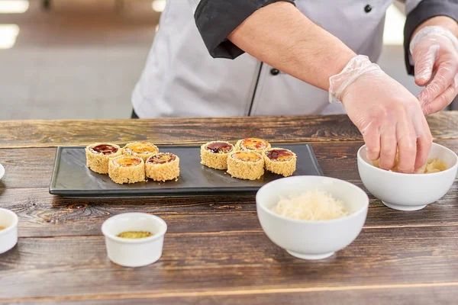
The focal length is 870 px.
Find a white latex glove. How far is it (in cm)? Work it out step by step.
Position in the image: (382, 114)
Endpoints: (347, 64), (420, 166)
Size in the image = sqrt((420 - 347)**2 + (166 - 64)**2) = 125 px
Physical size ~ 15.4 cm
Depth = focal length * physical size / size in the image = 870 * 15.4 / 125 = 107.2 cm
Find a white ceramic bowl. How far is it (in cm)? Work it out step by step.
Position in the image: (311, 229)
Endpoints: (257, 213), (365, 219)
Size in the image = sqrt((365 - 257)**2 + (219 - 213)**2) = 108 px
Physical size ~ 11.4 cm
Depth = focal length * physical size / size in the image = 870 * 11.4 / 108 = 91.8 cm
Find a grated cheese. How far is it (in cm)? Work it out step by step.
Position in the image: (311, 207)
Endpoints: (273, 207), (346, 209)
Size in the image = sqrt((346 - 273)**2 + (209 - 207)**2) = 73 px
Physical size ~ 7.9 cm
Depth = focal length * physical size / size in the image = 870 * 7.9 / 73 = 94.2 cm
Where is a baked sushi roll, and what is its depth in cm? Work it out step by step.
Position in the image: (140, 149)
Endpoints: (122, 149), (158, 150)
Size in the image = sqrt((158 - 122)**2 + (150 - 149)**2) = 36 px
Physical size ~ 4.9 cm
Depth = focal length * physical size / size in the image = 870 * 4.9 / 36 = 118.4 cm
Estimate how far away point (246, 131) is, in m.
1.317
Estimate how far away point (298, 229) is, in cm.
90.2
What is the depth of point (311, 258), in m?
0.947
